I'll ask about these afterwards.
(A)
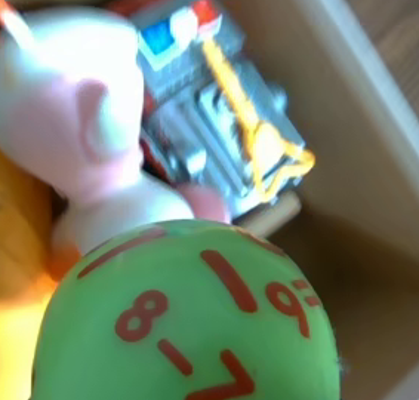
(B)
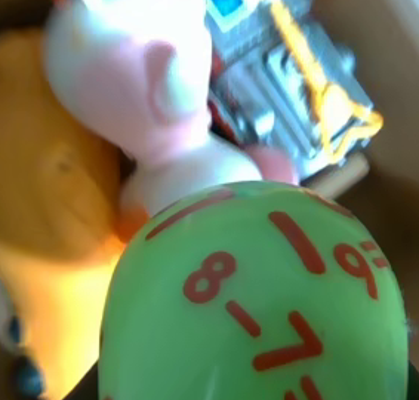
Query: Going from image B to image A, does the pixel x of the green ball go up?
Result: no
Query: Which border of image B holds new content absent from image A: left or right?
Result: left
